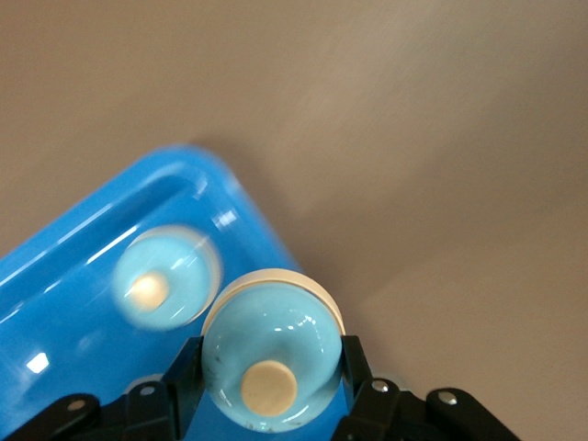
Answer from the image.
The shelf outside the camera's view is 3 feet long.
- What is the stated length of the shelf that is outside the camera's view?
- The shelf is stated to be 3 feet long.
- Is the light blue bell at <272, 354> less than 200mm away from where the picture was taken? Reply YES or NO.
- YES
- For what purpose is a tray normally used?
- A tray is normally used for holding or carrying items.
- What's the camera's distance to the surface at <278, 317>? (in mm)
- Estimated at 129mm.
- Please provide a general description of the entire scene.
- A glossy blue tray rests on a plain brown surface. Two rounded light blue objects with cream-coloured rims and centres are visible over the tray, and the nearer one is positioned between two black gripper fingers.
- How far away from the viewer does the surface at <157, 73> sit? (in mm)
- Close to 227mm.
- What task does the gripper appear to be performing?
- Grasping a rounded light blue object
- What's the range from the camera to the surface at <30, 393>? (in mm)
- I'd say 242mm.
